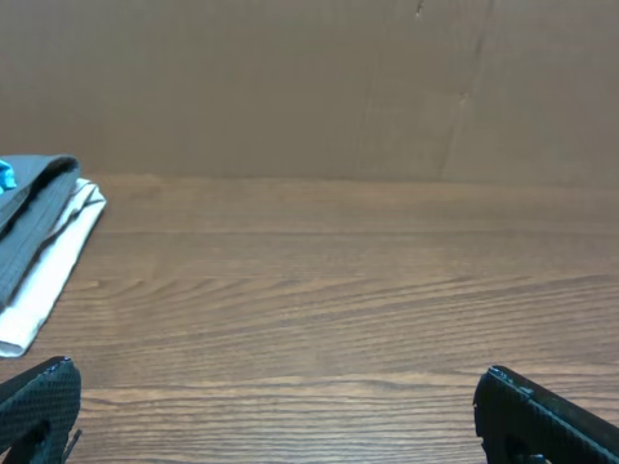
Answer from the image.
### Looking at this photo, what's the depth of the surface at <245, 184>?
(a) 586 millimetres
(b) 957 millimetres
a

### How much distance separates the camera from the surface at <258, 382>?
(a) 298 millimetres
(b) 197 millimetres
a

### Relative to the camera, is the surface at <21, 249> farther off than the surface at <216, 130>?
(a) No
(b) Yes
a

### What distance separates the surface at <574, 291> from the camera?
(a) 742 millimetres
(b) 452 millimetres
b

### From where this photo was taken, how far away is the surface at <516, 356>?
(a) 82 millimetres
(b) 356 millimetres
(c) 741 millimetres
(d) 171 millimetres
b

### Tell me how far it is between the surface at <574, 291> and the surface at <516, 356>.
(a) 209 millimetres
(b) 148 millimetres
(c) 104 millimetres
b

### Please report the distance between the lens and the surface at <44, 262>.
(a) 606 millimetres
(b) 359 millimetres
b

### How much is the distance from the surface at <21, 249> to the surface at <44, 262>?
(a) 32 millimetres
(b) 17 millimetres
a

